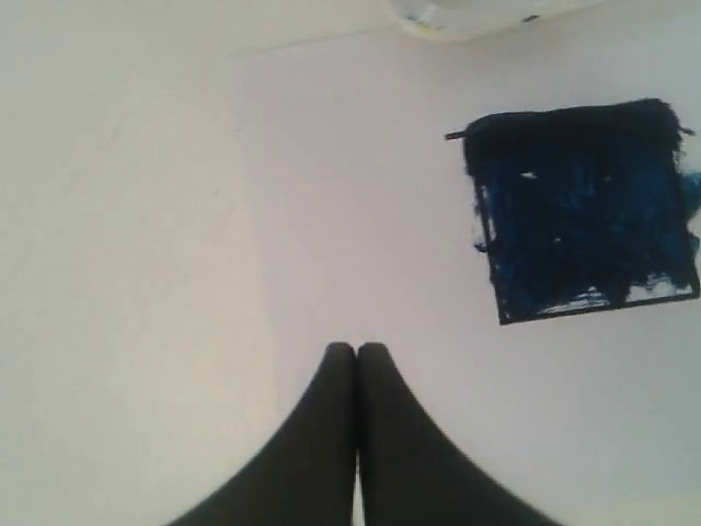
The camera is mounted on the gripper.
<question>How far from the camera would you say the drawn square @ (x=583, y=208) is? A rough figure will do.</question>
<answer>0.23 metres.</answer>
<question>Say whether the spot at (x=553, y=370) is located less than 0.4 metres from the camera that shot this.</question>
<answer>Yes.</answer>
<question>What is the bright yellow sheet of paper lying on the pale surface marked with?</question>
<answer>The paper is whitish, not bright yellow; it has a dark, filled-in square.</answer>
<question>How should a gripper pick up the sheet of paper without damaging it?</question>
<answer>Lift it gently by an edge so that it doesn't crease or tear.</answer>
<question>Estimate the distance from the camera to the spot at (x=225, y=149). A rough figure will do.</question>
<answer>0.25 metres.</answer>
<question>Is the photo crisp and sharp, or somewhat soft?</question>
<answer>The photo is somewhat soft and blurry, with little fine detail.</answer>
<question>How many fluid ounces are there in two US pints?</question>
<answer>There are 32 US fluid ounces in two US pints.</answer>
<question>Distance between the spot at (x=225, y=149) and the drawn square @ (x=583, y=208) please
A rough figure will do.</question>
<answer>0.16 metres.</answer>
